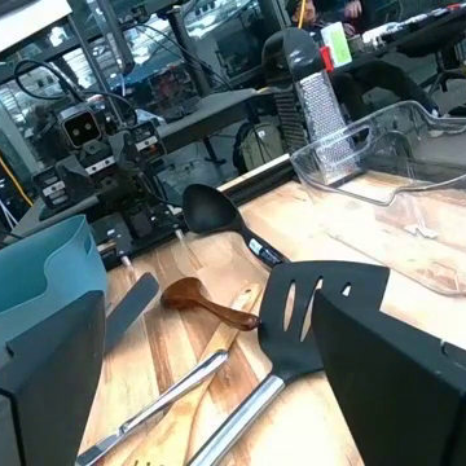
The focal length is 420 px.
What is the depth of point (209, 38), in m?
3.59
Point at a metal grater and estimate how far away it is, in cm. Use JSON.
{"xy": [316, 95], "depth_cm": 62.5}
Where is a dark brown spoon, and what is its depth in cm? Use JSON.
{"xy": [184, 297], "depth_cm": 51.5}
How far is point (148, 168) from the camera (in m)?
0.65
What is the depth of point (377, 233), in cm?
48.1
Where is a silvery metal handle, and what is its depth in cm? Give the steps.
Location: (207, 368)
Opposite edges: (122, 429), (227, 353)
Size in the image = sqrt((227 - 122)^2 + (429 - 353)^2) = 130 px
Actual size: about 11.4 cm
Distance from the camera = focal length * actual size / size in the image = 420 * 11.4 / 130 = 36.8 cm
